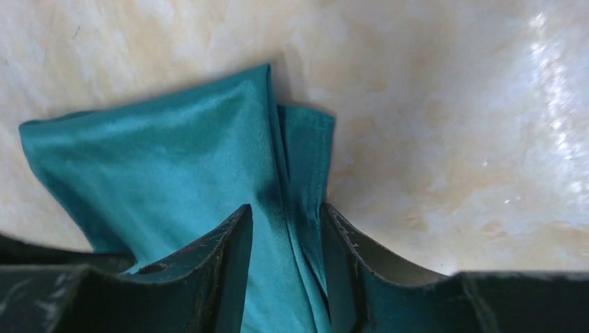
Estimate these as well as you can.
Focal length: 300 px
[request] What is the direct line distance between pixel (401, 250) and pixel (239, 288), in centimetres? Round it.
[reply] about 8 centimetres
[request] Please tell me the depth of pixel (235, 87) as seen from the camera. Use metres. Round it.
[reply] about 0.14 metres
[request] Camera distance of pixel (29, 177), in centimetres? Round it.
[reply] about 30 centimetres
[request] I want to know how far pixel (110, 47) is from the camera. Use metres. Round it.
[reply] about 0.18 metres
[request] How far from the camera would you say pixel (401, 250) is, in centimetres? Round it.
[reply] about 14 centimetres
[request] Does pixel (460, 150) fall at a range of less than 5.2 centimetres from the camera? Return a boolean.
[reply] false
